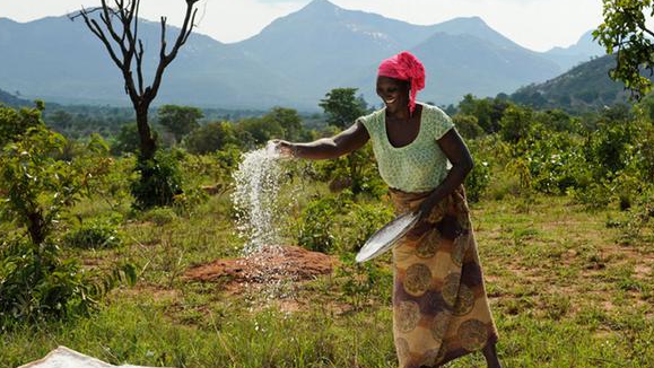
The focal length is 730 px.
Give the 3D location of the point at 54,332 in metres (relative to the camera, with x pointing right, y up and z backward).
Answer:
(-1.65, -0.90, -4.44)

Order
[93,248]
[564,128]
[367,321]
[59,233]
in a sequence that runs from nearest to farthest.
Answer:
[367,321] < [59,233] < [93,248] < [564,128]

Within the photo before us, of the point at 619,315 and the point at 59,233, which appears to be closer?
the point at 619,315

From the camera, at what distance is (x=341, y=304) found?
5384 mm

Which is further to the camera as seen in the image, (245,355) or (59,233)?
(59,233)

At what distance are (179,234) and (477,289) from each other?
5.36 metres

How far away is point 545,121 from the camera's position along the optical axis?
95.5 feet

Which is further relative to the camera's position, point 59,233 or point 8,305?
point 59,233

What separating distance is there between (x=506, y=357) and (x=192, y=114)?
5529 cm

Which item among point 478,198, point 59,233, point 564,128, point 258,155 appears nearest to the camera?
point 258,155

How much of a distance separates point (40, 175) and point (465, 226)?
2.95m

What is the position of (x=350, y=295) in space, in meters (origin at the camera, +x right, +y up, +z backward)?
(0.18, -0.84, -5.57)

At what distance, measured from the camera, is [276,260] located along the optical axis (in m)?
6.49

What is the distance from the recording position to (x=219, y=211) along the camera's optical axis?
9866 mm

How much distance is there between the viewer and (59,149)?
4.91 metres

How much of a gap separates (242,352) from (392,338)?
842mm

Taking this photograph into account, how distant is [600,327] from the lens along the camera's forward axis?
4695 millimetres

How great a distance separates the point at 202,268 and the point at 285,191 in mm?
3921

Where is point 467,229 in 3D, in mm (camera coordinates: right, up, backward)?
(661, -216, -3481)

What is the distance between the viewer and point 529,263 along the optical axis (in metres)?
6.49

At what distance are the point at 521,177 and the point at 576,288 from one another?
5.14 meters

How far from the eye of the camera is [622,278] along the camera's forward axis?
5.86 meters

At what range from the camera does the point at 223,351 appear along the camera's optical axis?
3.99 m
